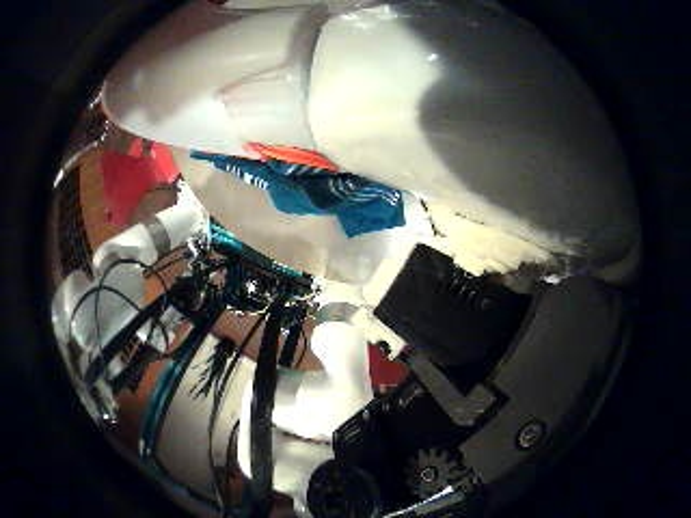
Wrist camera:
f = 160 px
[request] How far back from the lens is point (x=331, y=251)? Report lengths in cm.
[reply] 29.0 cm
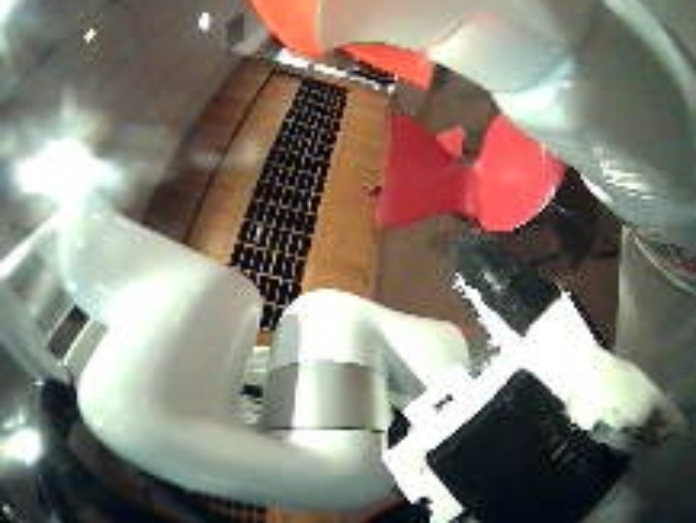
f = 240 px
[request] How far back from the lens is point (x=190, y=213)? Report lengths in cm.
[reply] 249.3 cm
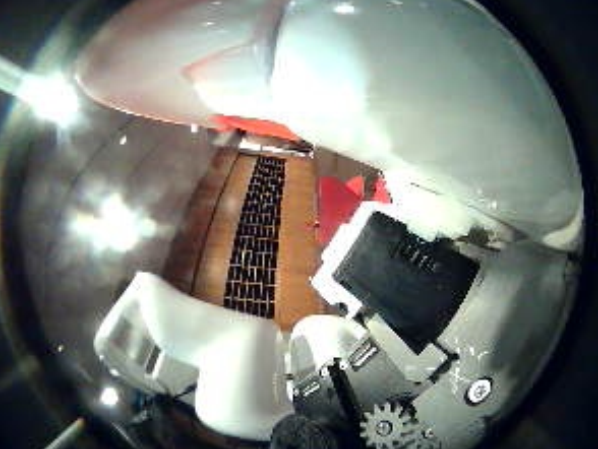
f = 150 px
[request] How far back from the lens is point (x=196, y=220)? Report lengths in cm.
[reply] 271.5 cm
